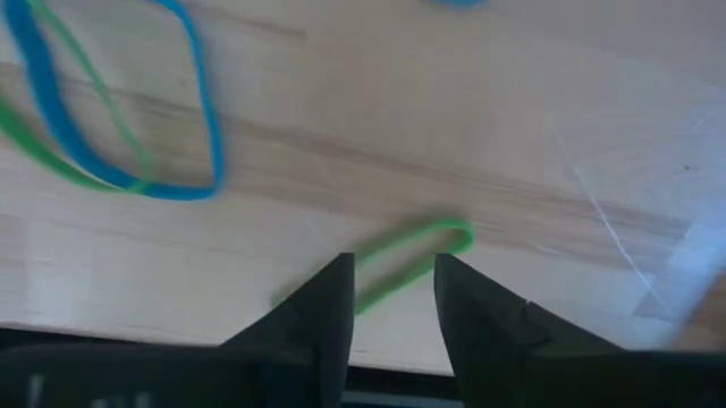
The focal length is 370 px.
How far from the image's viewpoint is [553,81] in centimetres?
11.0

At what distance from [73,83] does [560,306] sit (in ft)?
0.60

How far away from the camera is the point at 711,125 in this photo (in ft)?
0.40

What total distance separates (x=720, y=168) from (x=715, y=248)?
0.04 metres

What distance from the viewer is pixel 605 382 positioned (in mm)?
41

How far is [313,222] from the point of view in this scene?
0.12m

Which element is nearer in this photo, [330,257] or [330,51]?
[330,51]

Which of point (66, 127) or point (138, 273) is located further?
point (138, 273)

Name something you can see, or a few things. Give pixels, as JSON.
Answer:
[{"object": "thin green band", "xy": [414, 252]}]

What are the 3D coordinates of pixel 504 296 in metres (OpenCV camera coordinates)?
(0.028, 0.018, 0.072)

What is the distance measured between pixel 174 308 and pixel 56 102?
7.5cm

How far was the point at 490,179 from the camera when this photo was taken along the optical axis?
12.2 cm

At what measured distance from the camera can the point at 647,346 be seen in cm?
16.3

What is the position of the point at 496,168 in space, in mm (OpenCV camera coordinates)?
(44, -11, 121)

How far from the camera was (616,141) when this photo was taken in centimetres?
12.0

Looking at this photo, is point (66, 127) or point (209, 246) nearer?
point (66, 127)

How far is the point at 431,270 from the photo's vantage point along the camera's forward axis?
135 millimetres

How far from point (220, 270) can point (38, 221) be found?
0.06 meters
